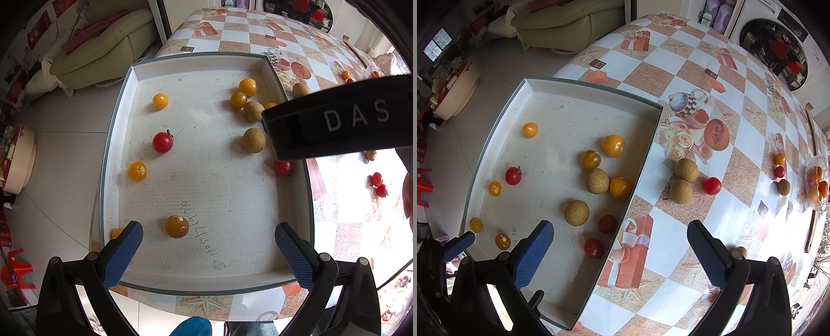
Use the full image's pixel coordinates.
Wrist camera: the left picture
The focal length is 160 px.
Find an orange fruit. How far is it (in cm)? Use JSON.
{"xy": [177, 227], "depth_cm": 13.7}
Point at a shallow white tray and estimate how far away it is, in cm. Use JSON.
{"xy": [196, 274], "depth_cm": 14.4}
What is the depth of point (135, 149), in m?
0.180
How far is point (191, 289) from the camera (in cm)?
11.6
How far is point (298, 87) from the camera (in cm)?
17.6
